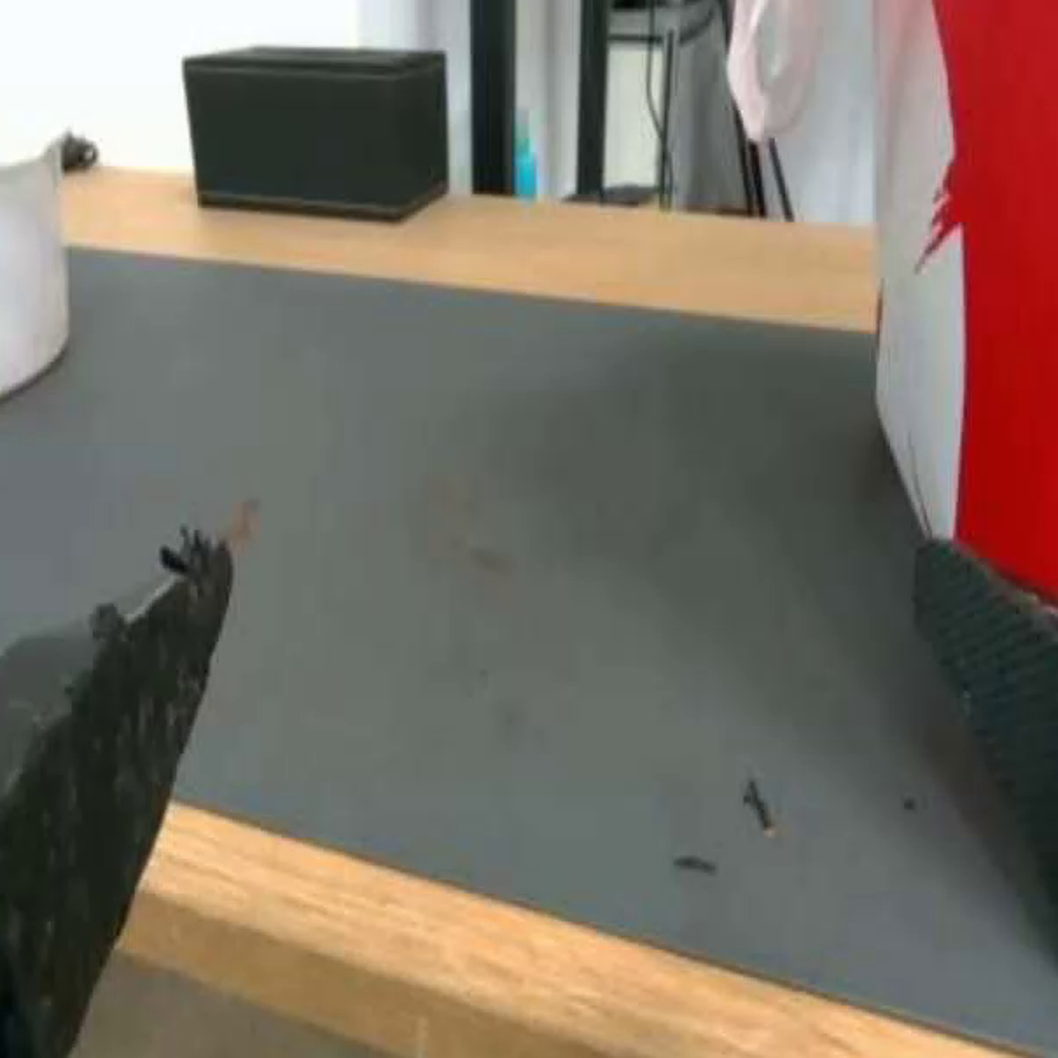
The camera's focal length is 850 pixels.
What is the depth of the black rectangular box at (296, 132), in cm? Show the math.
True size ≈ 22.5 cm
Endpoints: (191, 130), (446, 136)
Apparent size = sqrt((446 - 191)^2 + (136 - 130)^2) = 255 px
Distance from the camera = focal length * true size / apparent size = 850 * 22.5 / 255 = 75.0 cm
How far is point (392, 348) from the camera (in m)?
0.495
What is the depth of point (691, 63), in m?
2.189
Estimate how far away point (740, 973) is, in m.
0.204
